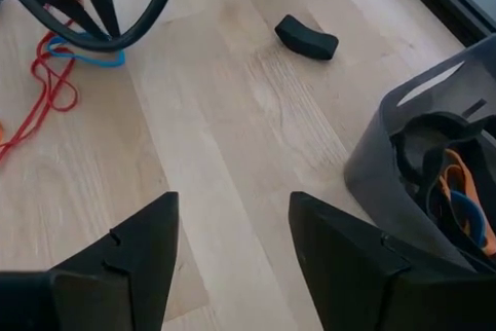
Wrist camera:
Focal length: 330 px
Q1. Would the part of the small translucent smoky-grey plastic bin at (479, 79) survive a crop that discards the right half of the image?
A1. no

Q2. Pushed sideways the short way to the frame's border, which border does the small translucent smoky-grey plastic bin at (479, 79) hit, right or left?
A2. right

